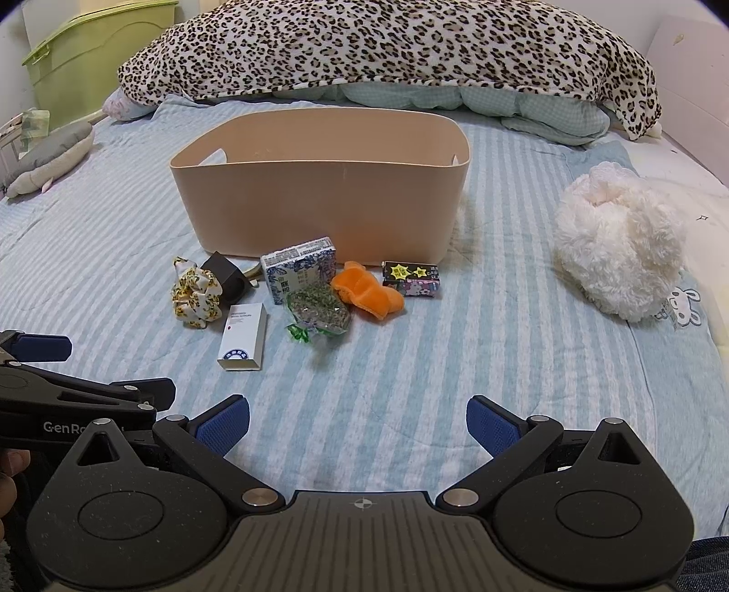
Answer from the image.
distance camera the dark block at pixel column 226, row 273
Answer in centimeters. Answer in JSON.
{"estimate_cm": 27.9}

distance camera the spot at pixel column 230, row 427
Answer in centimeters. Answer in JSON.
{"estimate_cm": 11.2}

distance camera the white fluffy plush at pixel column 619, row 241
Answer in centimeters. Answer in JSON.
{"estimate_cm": 26.5}

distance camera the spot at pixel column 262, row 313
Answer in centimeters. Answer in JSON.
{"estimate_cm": 27.8}

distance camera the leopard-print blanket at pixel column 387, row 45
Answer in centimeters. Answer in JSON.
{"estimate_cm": 57.1}

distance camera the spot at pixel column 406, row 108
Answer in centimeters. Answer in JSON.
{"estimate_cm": 73.2}

